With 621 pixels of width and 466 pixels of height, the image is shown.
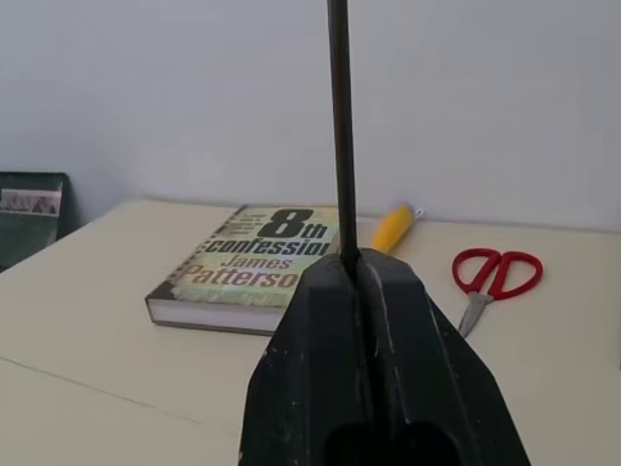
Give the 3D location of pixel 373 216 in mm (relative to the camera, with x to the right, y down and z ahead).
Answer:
(86, -23, 692)

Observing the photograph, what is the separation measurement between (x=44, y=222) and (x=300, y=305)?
3.323ft

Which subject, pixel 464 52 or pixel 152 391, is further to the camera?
pixel 464 52

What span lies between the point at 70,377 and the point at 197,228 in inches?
12.20

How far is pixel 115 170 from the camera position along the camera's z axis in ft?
2.880

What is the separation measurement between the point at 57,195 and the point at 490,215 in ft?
2.546

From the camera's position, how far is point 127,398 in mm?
438

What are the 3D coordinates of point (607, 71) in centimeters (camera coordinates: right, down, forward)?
(29.8, -16.3, 50.2)

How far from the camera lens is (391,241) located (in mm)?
581

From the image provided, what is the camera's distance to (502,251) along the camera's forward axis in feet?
1.864

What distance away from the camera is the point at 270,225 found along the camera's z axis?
2.103 feet

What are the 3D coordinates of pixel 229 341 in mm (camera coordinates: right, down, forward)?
(-79, 106, 492)

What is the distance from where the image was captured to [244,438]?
6.1 centimetres

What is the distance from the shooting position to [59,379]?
18.62 inches

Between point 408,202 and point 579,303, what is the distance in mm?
250

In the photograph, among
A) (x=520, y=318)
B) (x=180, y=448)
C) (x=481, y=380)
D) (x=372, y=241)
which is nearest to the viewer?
(x=481, y=380)

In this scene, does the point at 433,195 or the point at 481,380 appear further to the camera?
the point at 433,195

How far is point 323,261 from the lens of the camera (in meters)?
0.092

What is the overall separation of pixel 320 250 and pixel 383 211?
158mm

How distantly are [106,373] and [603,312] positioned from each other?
46.3cm

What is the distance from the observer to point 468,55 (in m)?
0.549

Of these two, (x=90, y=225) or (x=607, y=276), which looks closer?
(x=607, y=276)

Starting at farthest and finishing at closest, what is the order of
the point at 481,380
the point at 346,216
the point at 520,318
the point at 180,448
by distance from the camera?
the point at 520,318, the point at 180,448, the point at 346,216, the point at 481,380
